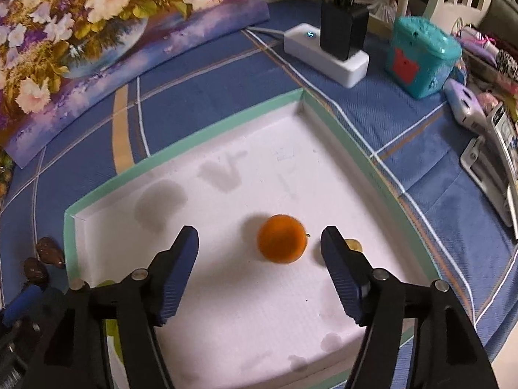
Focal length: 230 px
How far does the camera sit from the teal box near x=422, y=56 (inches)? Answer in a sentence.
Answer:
The teal box near x=422, y=56 has a depth from the camera of 7.1 inches.
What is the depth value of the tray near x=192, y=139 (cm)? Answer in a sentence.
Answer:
The tray near x=192, y=139 has a depth from the camera of 20.3 centimeters.
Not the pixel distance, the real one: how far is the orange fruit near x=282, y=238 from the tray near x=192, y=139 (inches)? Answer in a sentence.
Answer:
The 3D distance between the orange fruit near x=282, y=238 and the tray near x=192, y=139 comes to 4.7 inches.
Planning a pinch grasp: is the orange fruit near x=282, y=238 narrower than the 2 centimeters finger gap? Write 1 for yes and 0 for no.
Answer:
0
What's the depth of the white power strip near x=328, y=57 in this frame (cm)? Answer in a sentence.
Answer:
Relative to the camera, the white power strip near x=328, y=57 sits at a depth of 23.9 centimeters.
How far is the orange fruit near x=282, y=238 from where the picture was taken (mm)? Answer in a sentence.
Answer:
From the viewpoint of this photo, the orange fruit near x=282, y=238 is 150 millimeters away.
